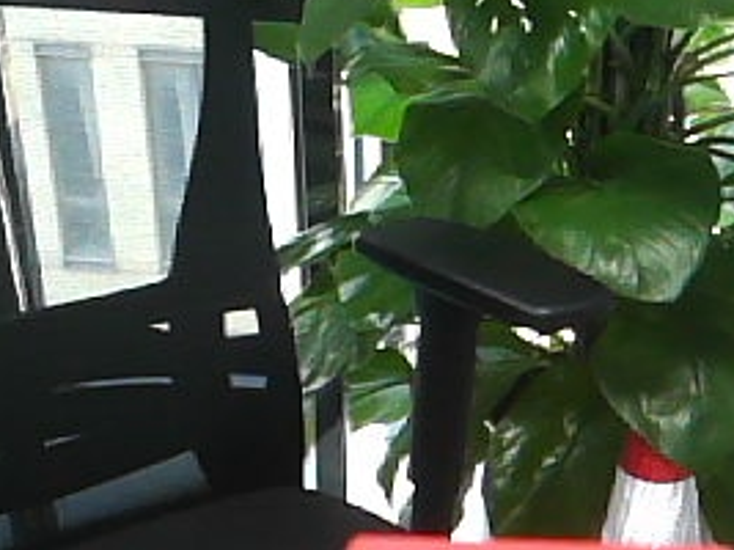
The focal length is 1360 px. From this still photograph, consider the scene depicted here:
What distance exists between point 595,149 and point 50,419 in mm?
501

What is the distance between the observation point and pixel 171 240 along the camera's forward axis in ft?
3.859

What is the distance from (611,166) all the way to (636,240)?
9.5 centimetres

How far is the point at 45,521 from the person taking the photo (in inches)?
46.19

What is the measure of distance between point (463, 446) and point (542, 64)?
275mm

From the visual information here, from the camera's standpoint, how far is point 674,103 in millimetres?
1194

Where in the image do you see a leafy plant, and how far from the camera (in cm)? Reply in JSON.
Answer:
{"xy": [658, 177], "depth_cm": 95.6}

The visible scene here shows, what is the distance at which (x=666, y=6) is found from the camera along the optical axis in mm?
1017

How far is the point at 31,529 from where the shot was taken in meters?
1.168

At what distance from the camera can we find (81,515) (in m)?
1.187

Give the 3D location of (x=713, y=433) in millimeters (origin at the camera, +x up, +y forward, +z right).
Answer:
(-112, 942, 247)

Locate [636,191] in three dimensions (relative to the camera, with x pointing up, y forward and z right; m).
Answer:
(0.060, 0.944, 0.189)

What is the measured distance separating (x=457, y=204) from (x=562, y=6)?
15.6 cm

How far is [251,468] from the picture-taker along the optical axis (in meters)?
1.252

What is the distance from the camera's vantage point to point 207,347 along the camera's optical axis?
3.955ft
